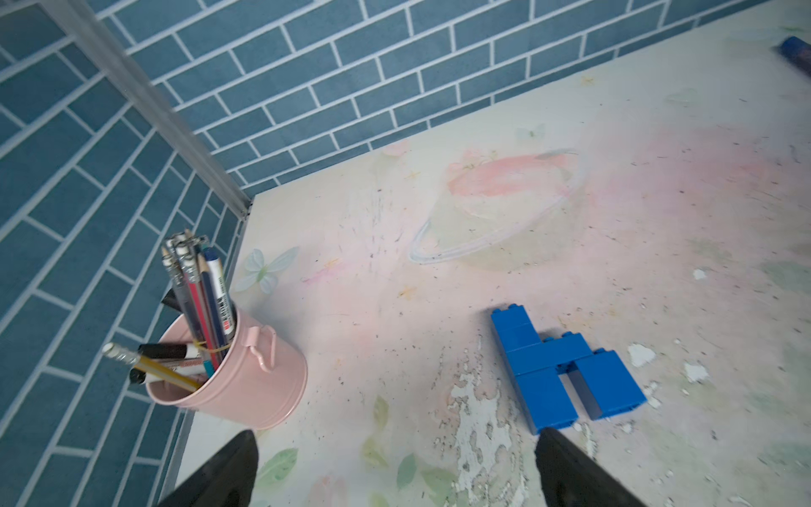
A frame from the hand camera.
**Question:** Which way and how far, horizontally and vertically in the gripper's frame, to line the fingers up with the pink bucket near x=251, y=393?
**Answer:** Left 13 cm / down 13 cm.

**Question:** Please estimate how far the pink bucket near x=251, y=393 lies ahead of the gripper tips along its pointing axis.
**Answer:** 13 cm.

